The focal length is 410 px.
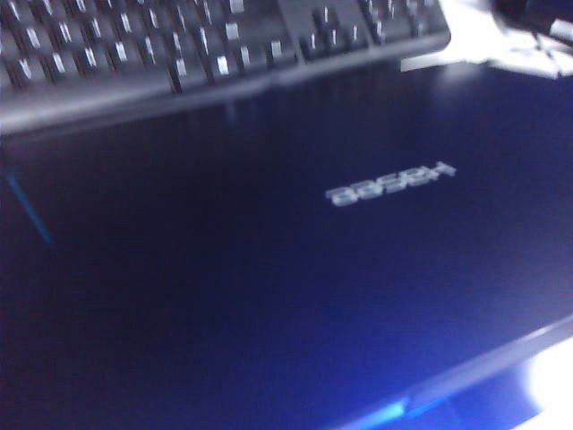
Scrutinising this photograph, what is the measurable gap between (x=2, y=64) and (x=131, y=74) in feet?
0.24

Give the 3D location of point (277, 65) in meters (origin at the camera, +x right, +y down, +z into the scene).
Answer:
(-0.012, -0.109, 0.296)

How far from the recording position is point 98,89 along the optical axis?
0.843 feet

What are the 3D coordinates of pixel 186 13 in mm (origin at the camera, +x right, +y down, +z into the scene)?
(-74, -139, 281)

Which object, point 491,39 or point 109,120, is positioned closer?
point 109,120

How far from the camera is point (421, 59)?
1.132 ft

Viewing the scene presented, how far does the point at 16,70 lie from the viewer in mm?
246

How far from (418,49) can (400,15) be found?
0.03 m

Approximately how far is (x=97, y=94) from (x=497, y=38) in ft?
1.16

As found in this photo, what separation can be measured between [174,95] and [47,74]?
75 mm

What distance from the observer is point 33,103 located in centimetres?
24.6

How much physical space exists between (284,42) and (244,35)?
0.096 ft

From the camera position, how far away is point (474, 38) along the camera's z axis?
0.38m

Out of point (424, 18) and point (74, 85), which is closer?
point (74, 85)

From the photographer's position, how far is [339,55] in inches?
12.37

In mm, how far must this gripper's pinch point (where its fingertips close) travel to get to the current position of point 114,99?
225

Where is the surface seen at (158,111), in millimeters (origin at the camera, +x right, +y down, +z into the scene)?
(-88, -68, 266)

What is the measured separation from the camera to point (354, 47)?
1.047 feet

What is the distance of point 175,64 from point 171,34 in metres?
0.02

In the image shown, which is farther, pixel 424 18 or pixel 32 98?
pixel 424 18

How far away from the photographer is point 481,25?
1.295 feet

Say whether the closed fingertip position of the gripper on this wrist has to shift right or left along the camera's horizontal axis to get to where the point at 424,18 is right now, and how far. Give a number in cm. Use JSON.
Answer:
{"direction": "right", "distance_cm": 12.0}

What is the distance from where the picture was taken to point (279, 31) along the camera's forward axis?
301 mm

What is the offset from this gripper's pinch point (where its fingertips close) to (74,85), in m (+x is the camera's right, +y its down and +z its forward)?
(-0.127, -0.119, 0.159)
